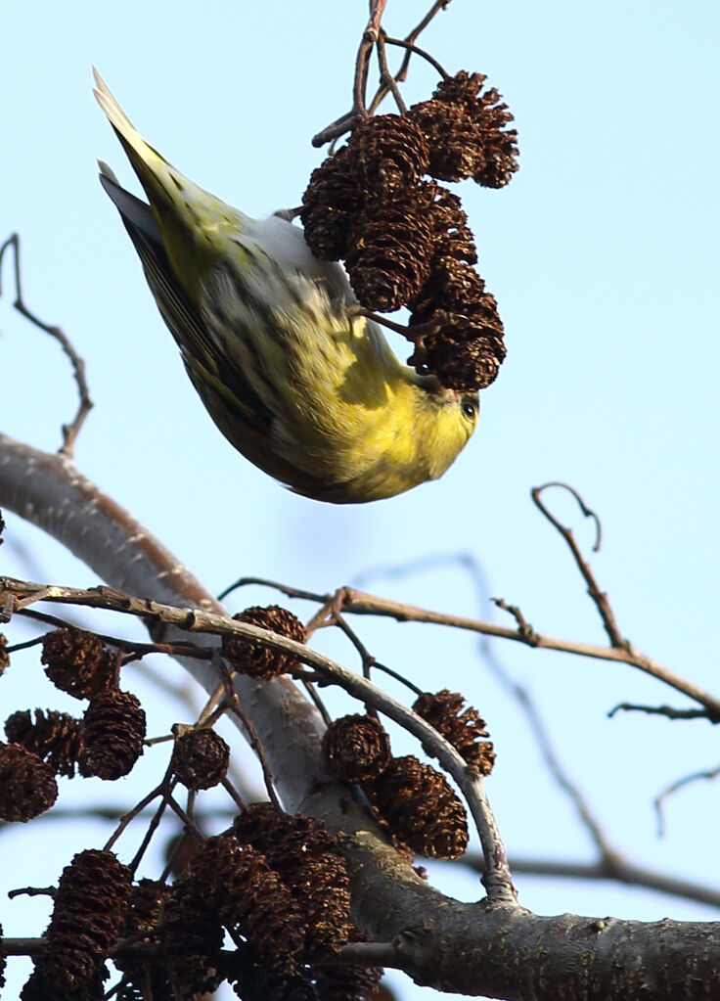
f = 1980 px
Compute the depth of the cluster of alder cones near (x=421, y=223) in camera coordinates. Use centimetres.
35.2 centimetres
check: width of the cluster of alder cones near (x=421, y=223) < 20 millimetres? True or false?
false
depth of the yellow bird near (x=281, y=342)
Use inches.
16.6 inches
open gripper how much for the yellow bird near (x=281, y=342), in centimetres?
4.1 centimetres
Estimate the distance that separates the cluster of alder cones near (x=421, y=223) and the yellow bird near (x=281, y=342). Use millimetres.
76 millimetres
